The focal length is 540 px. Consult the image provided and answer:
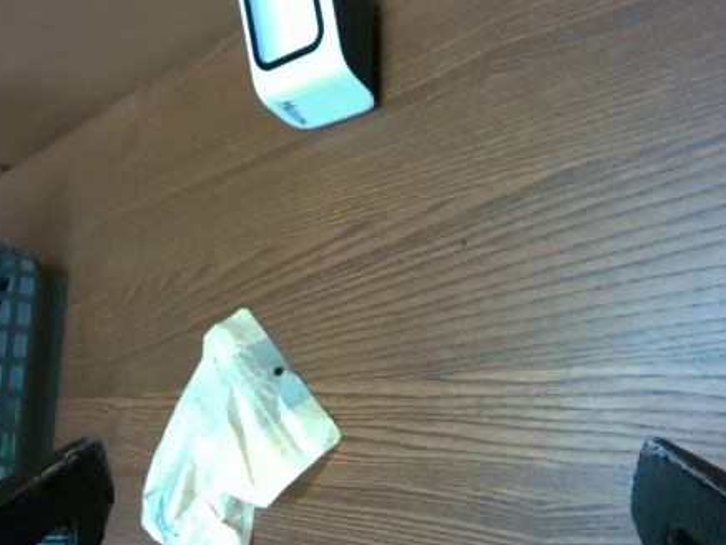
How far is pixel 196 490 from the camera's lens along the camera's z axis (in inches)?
17.05

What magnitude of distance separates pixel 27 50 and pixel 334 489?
60.8 cm

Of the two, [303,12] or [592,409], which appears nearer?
[592,409]

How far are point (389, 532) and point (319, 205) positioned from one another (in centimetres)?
25.3

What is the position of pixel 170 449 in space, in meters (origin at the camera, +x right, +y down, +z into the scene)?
(-0.165, 0.151, 0.462)

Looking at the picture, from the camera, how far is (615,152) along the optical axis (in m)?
0.315

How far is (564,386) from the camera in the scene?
309mm

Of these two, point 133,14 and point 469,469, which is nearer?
point 469,469

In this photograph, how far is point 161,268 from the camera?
57.5 cm

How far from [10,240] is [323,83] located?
2.249 ft

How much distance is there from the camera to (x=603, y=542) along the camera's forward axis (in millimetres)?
283

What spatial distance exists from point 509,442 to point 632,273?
122mm

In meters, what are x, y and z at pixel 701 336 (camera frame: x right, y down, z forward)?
(0.174, 0.033, 0.272)

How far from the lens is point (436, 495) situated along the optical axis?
0.344m

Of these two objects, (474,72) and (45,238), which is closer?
(474,72)

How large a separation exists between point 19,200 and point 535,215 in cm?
83.0

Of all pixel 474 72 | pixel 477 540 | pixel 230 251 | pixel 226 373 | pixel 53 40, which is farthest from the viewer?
pixel 53 40

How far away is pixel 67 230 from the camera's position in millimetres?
727

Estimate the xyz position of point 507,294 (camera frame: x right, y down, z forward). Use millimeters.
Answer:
(91, 14, 340)

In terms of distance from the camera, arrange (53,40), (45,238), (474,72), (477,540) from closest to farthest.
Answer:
(477,540)
(474,72)
(53,40)
(45,238)

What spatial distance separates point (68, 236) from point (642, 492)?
0.772 metres

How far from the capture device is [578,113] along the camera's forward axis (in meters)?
0.332

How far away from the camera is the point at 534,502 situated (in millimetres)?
307
